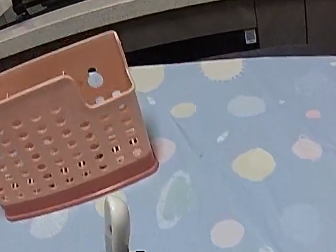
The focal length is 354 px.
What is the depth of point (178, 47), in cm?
74.3
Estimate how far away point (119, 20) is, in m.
0.691
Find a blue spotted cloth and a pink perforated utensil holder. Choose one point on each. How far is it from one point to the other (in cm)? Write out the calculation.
Blue spotted cloth: at (291, 194), depth ≈ 30.9 cm
Pink perforated utensil holder: at (49, 140), depth ≈ 33.0 cm
Offset in the image plane ≈ 23.6 cm
Depth offset = 33.0 - 30.9 = 2.1 cm
Distance = sqrt(offset in the image plane^2 + depth offset^2) = sqrt(23.6^2 + 2.1^2) = 23.7 cm
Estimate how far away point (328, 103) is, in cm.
37.8
